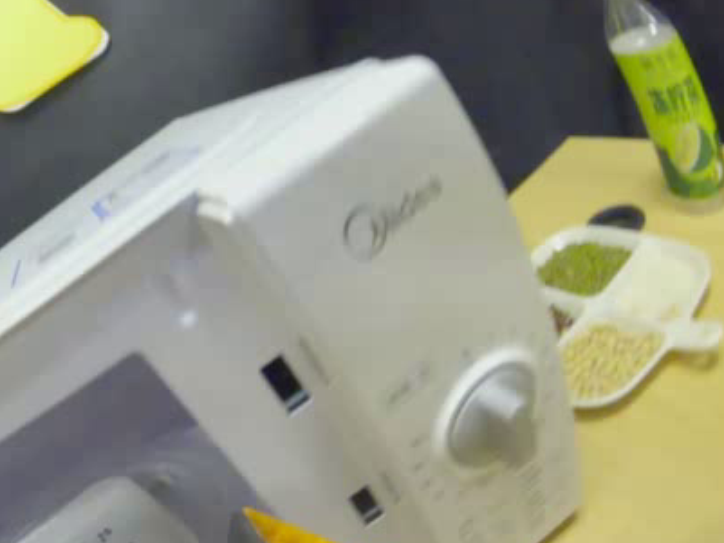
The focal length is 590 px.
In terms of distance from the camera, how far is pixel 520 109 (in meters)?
0.76

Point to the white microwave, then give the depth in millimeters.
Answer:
(343,253), 164 millimeters

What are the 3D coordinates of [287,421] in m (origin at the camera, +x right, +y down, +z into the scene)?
(-0.023, 0.058, 0.194)

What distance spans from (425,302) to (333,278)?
35 mm

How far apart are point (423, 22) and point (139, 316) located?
25.50 inches

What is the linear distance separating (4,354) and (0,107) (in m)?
0.46

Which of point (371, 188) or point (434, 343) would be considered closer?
point (371, 188)

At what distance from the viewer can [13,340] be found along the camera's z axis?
0.479 ft

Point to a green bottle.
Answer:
(665,91)

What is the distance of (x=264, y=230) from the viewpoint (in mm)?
151

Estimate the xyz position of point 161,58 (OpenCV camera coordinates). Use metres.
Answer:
(-0.186, -0.254, 0.539)

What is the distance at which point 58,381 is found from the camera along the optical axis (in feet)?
0.51

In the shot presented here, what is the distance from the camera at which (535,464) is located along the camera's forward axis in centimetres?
23.9

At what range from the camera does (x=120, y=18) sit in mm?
516

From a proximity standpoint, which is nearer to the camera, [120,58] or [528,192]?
[120,58]

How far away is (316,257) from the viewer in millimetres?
160

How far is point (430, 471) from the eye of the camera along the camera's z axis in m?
0.20

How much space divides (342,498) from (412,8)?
0.65 metres
